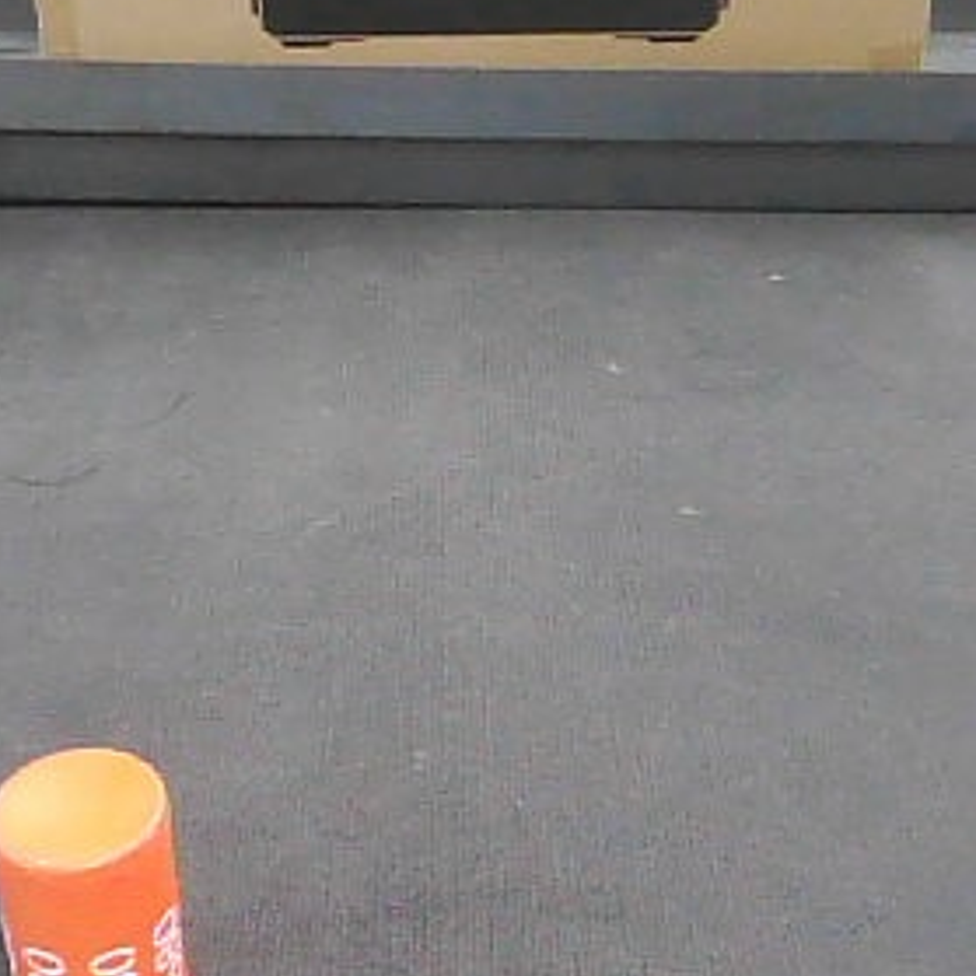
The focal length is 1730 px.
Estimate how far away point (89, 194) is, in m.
0.930
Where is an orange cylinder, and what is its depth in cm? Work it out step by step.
Position in the image: (82, 820)
Endpoints: (4, 929), (180, 903)
Apparent size = √((180 - 4)² + (929 - 903)²) = 178 px
True size ≈ 4.4 cm
Distance from the camera = focal length · true size / apparent size = 1730 · 4.4 / 178 = 42.8 cm
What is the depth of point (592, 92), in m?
0.884
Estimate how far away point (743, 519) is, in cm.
67.9
